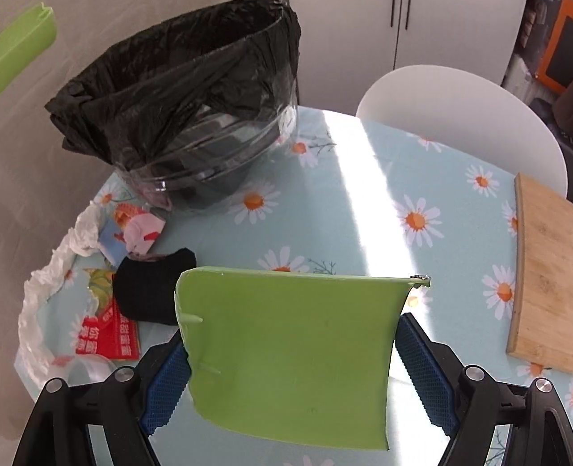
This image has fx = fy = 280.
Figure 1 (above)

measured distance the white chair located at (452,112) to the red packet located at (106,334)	557 mm.
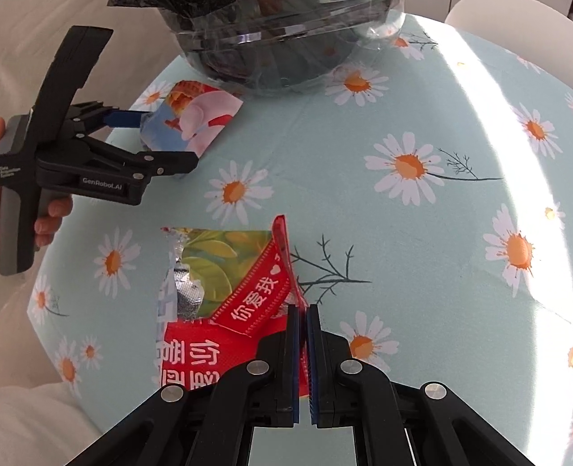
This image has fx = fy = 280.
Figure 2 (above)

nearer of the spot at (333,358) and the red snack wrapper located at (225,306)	The spot at (333,358).
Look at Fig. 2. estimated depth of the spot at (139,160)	159 mm.
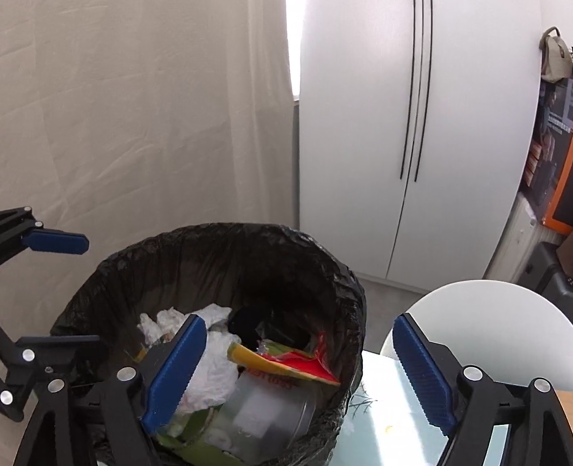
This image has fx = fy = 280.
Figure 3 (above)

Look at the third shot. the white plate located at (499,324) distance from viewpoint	313 mm.
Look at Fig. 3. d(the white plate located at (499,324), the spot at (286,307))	333 mm.
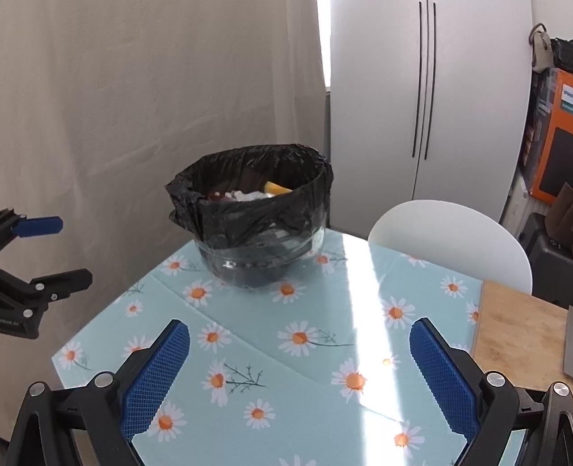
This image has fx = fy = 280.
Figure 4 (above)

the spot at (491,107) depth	865 mm.
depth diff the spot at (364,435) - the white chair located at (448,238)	-260 mm.
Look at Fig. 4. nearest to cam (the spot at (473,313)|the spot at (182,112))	The spot at (473,313).
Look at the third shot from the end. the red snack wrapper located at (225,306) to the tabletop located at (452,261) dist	142 mm.
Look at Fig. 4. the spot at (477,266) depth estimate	460 mm.
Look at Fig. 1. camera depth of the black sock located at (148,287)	224 mm.
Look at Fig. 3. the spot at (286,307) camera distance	302 mm.
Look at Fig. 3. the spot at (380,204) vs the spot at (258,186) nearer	The spot at (258,186).
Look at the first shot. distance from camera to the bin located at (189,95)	163 mm.
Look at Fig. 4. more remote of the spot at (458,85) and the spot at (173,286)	The spot at (458,85).
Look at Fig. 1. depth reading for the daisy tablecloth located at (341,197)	304 mm.
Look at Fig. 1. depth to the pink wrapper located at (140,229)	288 mm.
